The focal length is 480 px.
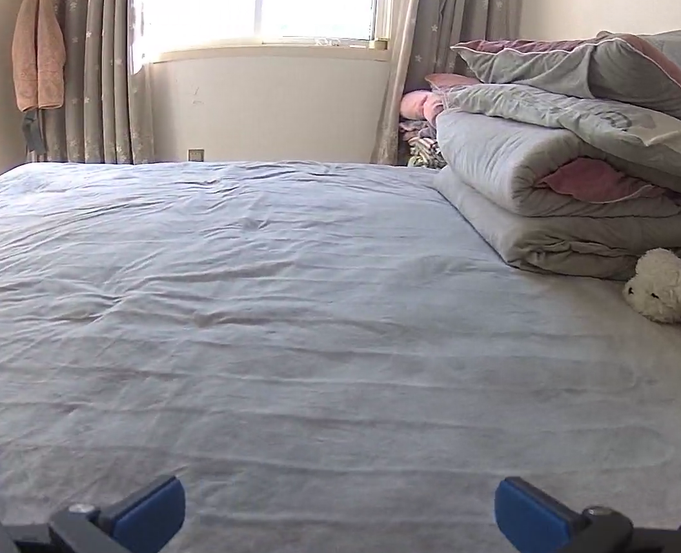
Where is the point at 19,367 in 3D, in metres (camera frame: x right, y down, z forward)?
(-0.360, 0.085, 0.447)

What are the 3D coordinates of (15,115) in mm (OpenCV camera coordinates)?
(-1781, -993, 2149)

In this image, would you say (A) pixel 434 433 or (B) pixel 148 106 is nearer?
(A) pixel 434 433

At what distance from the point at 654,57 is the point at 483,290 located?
56.8 centimetres

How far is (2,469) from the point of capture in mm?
310

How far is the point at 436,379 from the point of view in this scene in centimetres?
48.6

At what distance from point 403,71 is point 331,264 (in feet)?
6.144

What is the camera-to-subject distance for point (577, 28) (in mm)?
1698

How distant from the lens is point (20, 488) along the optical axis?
0.294 meters

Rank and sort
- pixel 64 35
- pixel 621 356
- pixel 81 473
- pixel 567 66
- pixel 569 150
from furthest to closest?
pixel 64 35 > pixel 567 66 > pixel 569 150 > pixel 621 356 > pixel 81 473

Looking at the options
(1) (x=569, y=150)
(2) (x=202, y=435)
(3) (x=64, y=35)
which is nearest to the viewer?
(2) (x=202, y=435)

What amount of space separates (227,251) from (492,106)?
0.687 metres

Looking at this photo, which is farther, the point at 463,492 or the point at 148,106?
the point at 148,106

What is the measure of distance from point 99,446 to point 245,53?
247.3 cm

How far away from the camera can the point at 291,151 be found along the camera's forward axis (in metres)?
2.597

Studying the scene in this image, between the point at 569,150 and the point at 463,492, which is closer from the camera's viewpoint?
the point at 463,492

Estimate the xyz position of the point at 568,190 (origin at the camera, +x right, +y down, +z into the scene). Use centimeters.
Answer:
(38.9, -16.3, 76.1)

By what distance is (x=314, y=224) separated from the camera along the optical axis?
3.111 feet

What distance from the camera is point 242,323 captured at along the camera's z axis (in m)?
0.568

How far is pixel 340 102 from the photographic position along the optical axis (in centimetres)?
250.0

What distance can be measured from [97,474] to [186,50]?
255.0 cm

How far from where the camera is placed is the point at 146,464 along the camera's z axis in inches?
13.40

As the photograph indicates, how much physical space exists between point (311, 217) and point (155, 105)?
1.947 m
